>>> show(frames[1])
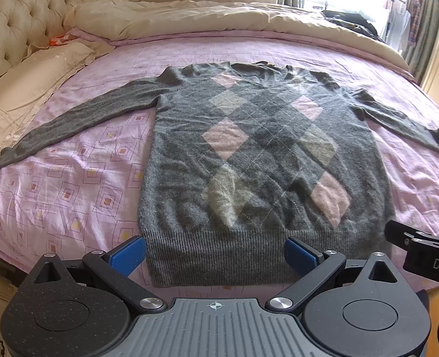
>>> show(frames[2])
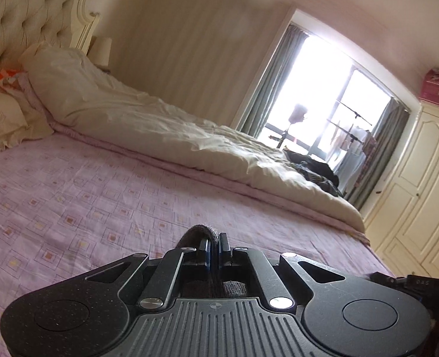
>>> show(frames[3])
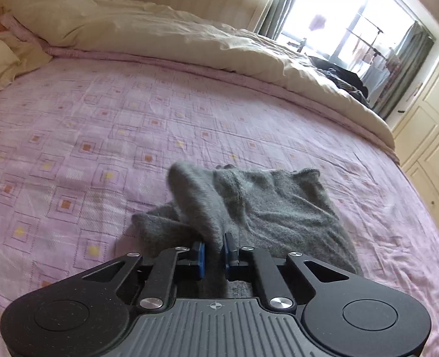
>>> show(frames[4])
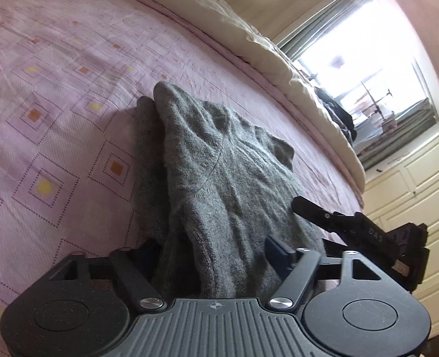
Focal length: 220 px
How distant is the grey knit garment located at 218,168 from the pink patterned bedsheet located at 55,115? ~14.0 centimeters
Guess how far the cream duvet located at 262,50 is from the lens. ~58.3 centimeters
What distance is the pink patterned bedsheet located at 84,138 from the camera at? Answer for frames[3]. ~25.1 centimeters
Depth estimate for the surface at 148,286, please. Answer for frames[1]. ~21.5 centimeters
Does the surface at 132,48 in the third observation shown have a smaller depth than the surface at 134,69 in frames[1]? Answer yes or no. Yes
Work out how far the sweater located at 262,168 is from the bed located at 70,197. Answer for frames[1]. ~28.4 centimeters
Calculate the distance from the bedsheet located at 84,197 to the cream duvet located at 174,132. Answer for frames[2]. ~41.0 centimeters
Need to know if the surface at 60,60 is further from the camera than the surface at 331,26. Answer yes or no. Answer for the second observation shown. No
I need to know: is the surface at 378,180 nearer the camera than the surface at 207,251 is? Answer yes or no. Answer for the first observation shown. No
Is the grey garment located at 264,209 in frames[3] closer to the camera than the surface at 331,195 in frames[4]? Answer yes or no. Yes
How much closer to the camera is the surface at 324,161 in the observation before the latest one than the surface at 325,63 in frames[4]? 150.6 centimeters
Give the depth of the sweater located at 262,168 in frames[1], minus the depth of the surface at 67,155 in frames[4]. 16.6 centimeters
